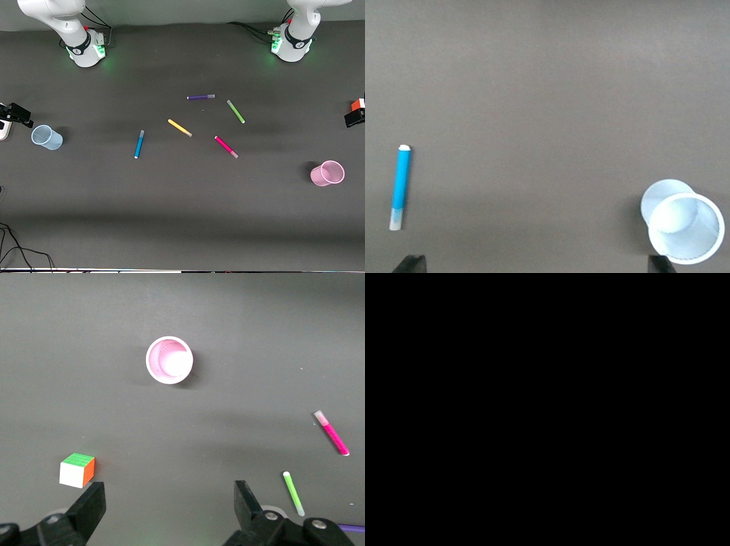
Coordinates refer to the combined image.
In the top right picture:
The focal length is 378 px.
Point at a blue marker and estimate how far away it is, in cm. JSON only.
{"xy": [401, 186], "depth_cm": 56.8}
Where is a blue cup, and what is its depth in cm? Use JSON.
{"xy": [682, 225], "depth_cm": 54.3}
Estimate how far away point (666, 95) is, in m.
0.533
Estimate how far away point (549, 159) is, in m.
0.555
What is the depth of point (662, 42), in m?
0.524
